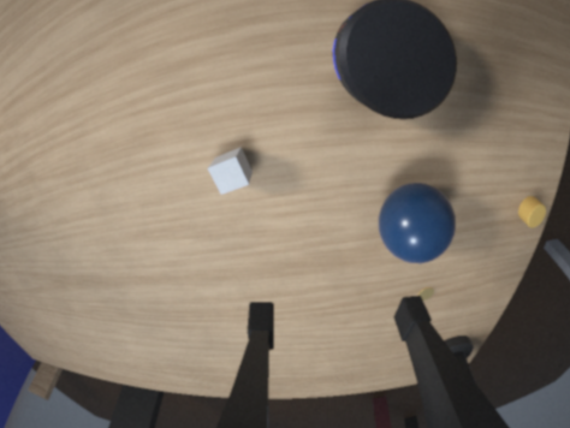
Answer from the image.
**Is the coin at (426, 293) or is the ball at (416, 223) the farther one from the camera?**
coin

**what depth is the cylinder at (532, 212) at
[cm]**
21.4

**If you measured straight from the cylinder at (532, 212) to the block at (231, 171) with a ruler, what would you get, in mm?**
305

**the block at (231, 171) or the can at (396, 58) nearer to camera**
can

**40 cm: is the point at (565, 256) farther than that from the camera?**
yes

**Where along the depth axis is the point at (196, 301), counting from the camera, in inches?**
12.5

